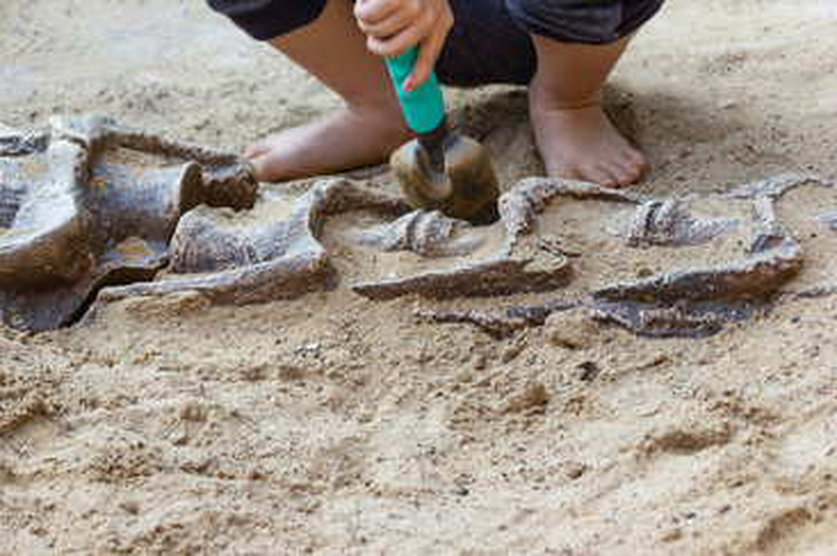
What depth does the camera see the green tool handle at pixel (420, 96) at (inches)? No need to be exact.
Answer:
59
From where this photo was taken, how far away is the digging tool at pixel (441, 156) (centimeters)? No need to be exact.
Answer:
158
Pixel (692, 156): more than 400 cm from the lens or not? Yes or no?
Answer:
No
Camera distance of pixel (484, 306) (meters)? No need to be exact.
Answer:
1.43
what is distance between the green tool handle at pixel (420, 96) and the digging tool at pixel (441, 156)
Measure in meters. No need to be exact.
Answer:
0.09
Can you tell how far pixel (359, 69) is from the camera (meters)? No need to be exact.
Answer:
1.90
